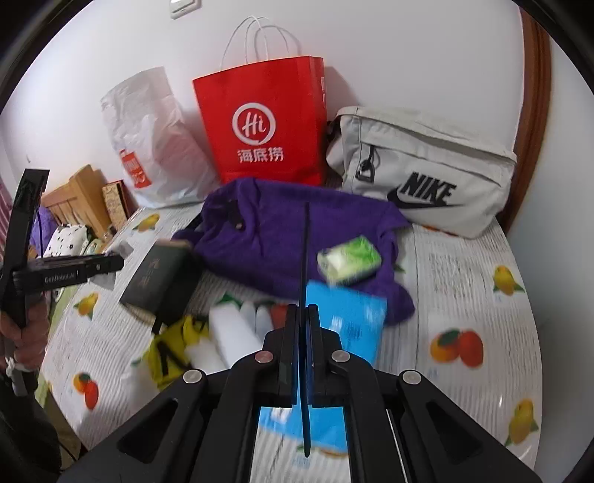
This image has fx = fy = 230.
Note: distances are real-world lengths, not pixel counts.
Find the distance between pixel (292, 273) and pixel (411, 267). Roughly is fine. 175 mm
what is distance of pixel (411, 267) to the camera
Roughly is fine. 309 mm
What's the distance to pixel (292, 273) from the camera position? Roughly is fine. 315 mm
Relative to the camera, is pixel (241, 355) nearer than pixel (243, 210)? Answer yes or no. yes
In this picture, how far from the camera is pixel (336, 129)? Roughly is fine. 395 mm
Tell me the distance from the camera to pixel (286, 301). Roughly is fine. 292 mm
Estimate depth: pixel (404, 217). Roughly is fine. 344 mm
